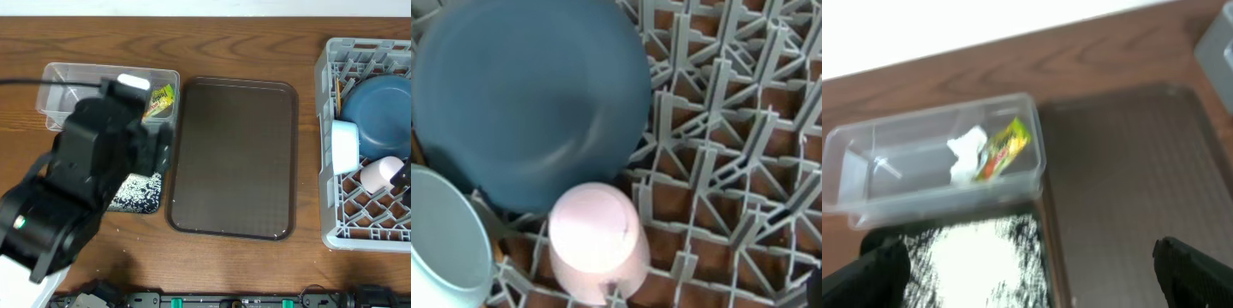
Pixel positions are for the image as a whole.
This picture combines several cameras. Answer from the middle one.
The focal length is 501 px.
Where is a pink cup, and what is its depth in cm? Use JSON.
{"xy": [596, 240], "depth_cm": 30.6}
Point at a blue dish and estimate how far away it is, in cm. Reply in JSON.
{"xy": [527, 85], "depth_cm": 36.1}
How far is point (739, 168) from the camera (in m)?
0.41
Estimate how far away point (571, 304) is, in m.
0.39
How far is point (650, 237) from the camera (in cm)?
40.5
